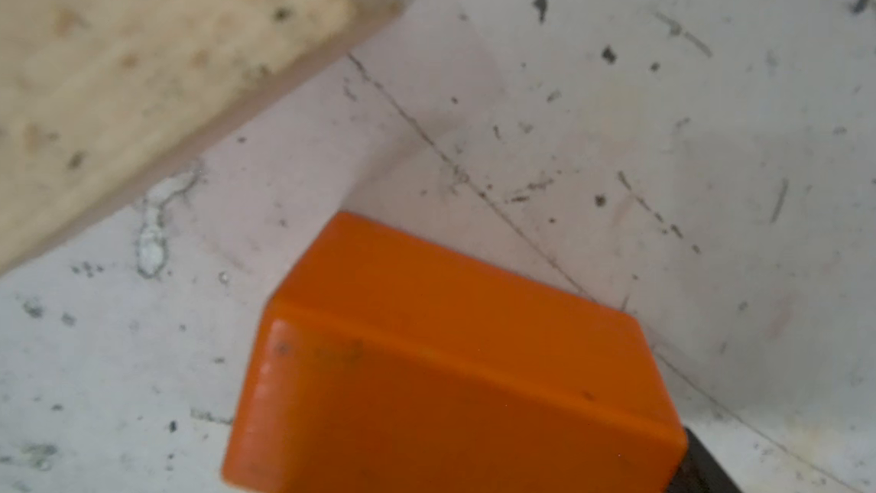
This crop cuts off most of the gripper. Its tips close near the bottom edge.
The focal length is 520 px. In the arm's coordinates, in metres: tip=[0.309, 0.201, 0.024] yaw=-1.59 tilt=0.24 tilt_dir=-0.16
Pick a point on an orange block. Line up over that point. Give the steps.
Orange block: pixel (457, 394)
Where the gripper would land: (510, 464)
Error right in the image ≈ -0.008 m
Error up in the image ≈ 0.028 m
Image right, in the arm's axes = (cos(yaw), sin(yaw)) = (cos(-1.59), sin(-1.59)) = (-0.019, -1.000)
Image up, in the arm's axes = (-sin(yaw), cos(yaw)) = (1.000, -0.019)
Move = error right × image right + error up × image up = -0.008 × (-0.019, -1.000) + 0.028 × (1.000, -0.019) = (0.028, 0.007) m
New position = tip + move = (0.309, 0.201) + (0.028, 0.007) = (0.337, 0.208) m
Distance to move = √(0.028² + 0.007²) = 0.029 m
Already lined up (within 0.02 m)? 0.029 ≥ 0.02, so no
